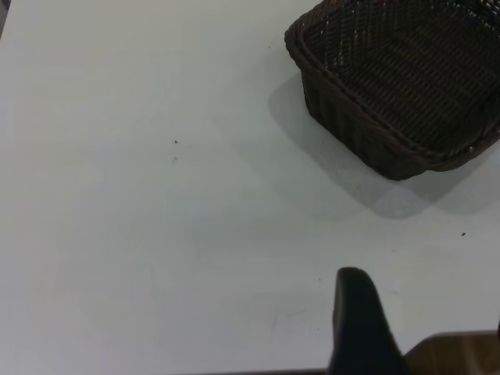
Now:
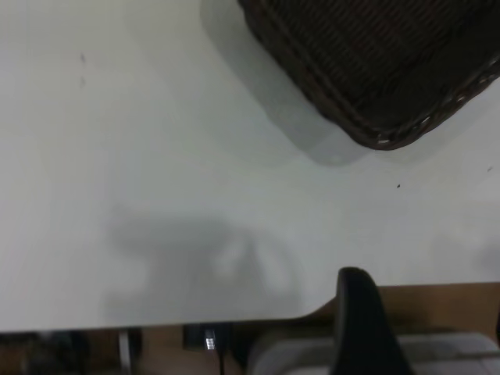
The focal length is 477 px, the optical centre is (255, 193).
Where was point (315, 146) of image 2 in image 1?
[377, 201]
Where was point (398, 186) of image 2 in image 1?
[464, 235]
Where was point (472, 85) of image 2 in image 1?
out of view
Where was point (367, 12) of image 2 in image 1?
[409, 94]
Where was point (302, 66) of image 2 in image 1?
[359, 108]
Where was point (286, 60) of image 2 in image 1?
[344, 108]
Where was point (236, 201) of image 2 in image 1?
[307, 250]
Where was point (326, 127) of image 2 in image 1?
[386, 186]
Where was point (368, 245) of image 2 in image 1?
[443, 291]
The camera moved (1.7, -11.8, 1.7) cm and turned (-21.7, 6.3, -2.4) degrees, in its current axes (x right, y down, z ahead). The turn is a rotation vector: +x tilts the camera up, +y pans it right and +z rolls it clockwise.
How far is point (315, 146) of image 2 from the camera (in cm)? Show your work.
Match in image 1: (377, 201)
Lens distortion: small
With the camera's turn undone = (377, 201) rotated by (21.7, -6.3, 2.4) degrees = (331, 19)
Parallax in y = 19 − 146 = -127 px
Pixels from centre = 19 − 193 = -174 px
Depth = (focal length × move down − pixels from centre × move ahead) ÷ parallax = (477 × (-11.8) − (-174) × 1.7) ÷ (-127) = (-5628.6 − (-295.8)) ÷ (-127) = -5332.8 ÷ (-127) = 42.0 cm
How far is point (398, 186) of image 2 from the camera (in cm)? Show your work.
Match in image 1: (464, 235)
Lens distortion: small
With the camera's turn undone = (464, 235) rotated by (21.7, -6.3, 2.4) degrees = (412, 60)
Parallax in y = 60 − 186 = -126 px
Pixels from centre = 60 − 193 = -133 px
Depth = (focal length × move down − pixels from centre × move ahead) ÷ parallax = (477 × (-11.8) − (-133) × 1.7) ÷ (-126) = (-5628.6 − (-226.1)) ÷ (-126) = -5402.5 ÷ (-126) = 42.9 cm
